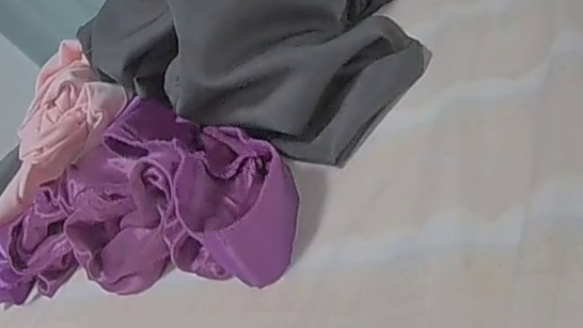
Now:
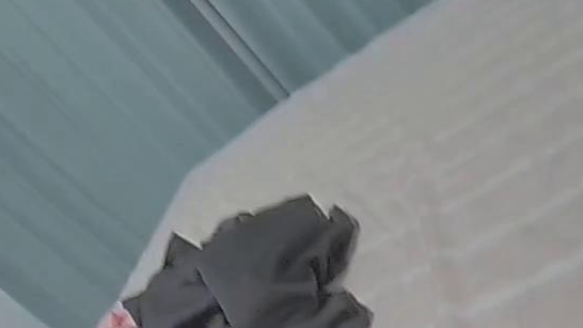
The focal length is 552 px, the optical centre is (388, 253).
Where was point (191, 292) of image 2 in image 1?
[149, 4]
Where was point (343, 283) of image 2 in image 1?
[389, 11]
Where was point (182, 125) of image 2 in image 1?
out of view
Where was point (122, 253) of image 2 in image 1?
hidden
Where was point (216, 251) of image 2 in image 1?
out of view
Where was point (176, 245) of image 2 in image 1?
out of view
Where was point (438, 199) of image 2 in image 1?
out of view
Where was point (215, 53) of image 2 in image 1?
out of view
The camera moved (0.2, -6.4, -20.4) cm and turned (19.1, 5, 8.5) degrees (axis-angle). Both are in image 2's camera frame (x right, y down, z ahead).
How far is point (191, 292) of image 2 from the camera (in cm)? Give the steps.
Same point in image 1: (149, 4)
Lens distortion: too large to triangulate
Depth: about 55.8 cm
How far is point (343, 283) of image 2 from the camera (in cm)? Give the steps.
Same point in image 1: (389, 11)
Lens distortion: too large to triangulate
Depth: about 57.9 cm
